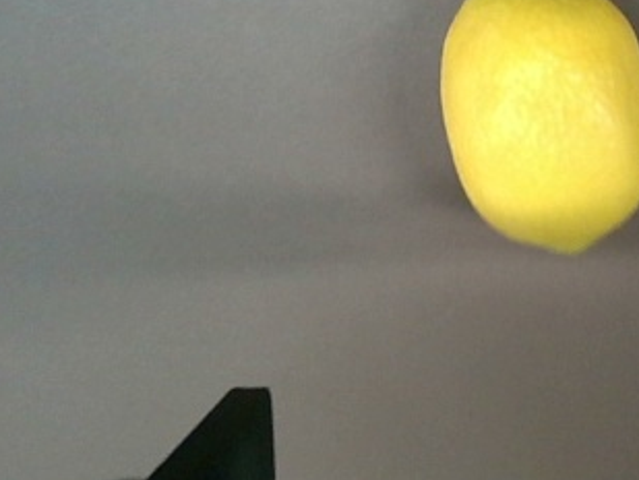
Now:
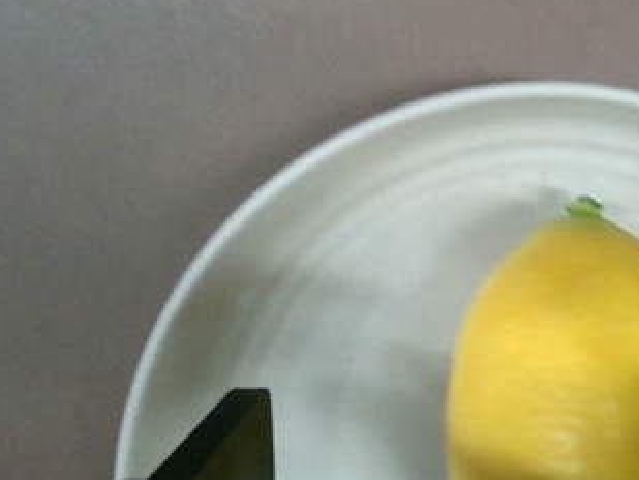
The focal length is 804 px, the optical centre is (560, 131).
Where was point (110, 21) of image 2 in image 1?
out of view
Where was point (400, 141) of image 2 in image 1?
out of view
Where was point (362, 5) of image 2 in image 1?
out of view
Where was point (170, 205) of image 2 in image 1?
out of view
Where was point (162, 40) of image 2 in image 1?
out of view
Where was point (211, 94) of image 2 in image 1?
out of view
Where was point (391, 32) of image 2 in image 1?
out of view
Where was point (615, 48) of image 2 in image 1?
out of view
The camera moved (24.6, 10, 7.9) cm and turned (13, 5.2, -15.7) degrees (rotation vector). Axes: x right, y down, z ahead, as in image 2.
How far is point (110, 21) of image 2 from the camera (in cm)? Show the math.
Match in image 1: out of view, so can't triangulate
Depth by eye: about 20.1 cm
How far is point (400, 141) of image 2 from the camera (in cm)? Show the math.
Match in image 1: out of view, so can't triangulate
Depth by eye: about 18.8 cm
